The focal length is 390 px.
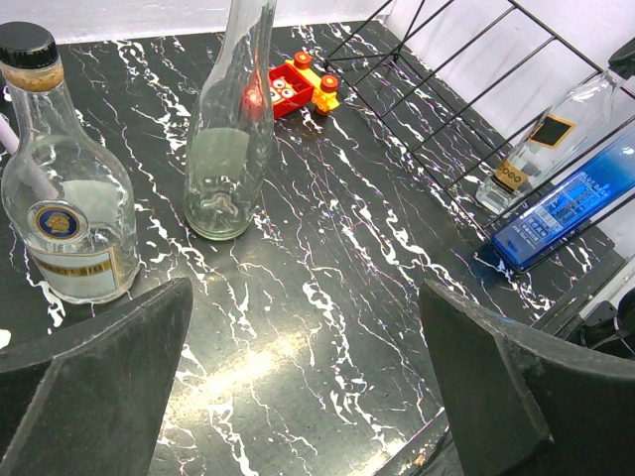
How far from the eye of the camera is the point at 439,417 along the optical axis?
0.424m

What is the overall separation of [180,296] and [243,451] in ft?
0.906

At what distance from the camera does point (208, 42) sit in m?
0.677

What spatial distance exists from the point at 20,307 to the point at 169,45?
0.480 m

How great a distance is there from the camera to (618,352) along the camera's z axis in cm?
47.2

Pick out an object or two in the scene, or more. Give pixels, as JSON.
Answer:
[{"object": "clear bottle", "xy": [551, 138]}]

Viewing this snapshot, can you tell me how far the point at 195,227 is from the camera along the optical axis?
17.60 inches

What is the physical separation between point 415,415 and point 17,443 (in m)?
0.417

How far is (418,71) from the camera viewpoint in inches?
32.82

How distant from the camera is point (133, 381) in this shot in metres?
0.101

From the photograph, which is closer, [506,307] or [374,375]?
[374,375]

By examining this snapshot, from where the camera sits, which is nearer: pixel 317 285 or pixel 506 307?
pixel 317 285

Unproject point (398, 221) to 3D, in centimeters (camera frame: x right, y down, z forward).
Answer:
(12.8, -2.8, 56.6)

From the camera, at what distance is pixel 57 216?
0.269 m

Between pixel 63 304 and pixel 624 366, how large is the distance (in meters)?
0.428

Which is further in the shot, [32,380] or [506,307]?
[506,307]

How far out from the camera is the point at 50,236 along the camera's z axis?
0.277 meters

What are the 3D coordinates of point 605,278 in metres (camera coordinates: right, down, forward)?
(0.493, 0.062, 0.640)
